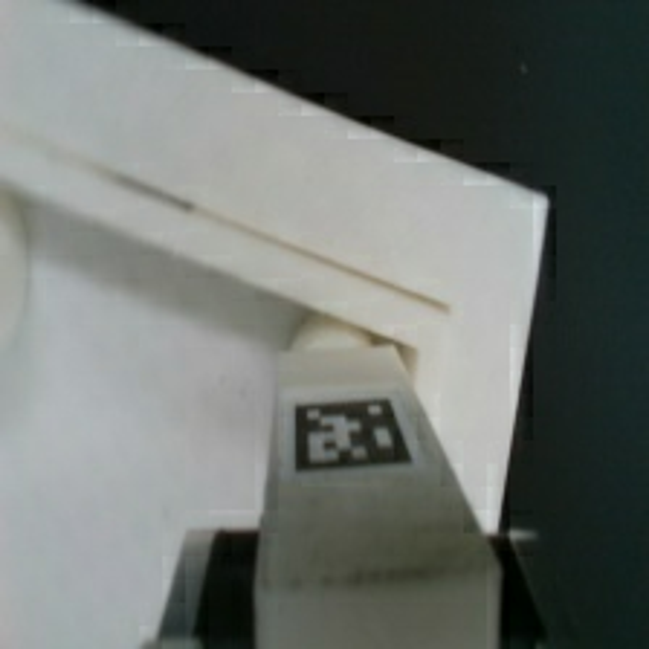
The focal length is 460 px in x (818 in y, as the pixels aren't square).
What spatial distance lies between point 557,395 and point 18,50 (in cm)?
16.1

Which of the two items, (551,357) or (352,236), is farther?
(551,357)

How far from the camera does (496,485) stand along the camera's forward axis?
0.391ft

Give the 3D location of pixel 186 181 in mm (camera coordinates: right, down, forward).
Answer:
(-35, -19, 113)

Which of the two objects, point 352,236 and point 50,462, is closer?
point 352,236

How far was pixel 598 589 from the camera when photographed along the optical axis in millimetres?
153

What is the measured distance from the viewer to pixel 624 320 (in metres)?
0.144

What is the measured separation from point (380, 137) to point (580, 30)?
70 millimetres

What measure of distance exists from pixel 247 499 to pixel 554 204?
0.361ft

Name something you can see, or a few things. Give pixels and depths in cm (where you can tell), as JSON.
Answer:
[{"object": "white panel", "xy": [204, 247], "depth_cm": 11.5}, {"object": "leg", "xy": [354, 436]}]

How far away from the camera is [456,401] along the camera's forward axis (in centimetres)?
11.7

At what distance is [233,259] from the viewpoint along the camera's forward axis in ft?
0.377

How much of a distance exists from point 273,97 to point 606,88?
3.96 inches

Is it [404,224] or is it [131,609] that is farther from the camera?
[131,609]

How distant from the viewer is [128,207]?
114 mm

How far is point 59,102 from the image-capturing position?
0.367 feet

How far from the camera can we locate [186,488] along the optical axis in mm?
150

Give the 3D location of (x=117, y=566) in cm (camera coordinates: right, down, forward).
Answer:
(-7.1, 4.6, 15.3)
